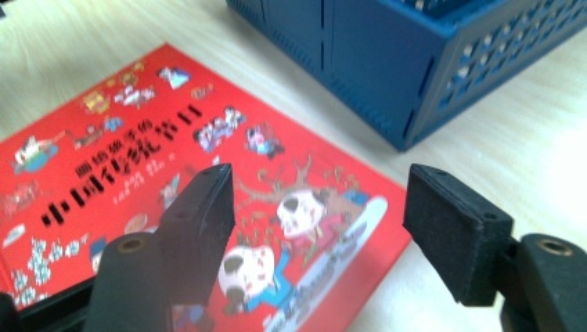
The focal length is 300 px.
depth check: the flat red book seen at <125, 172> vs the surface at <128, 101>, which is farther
the surface at <128, 101>
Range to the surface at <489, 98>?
~8.7 inches
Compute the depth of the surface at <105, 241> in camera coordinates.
~6.3 inches
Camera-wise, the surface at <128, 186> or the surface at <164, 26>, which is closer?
the surface at <128, 186>
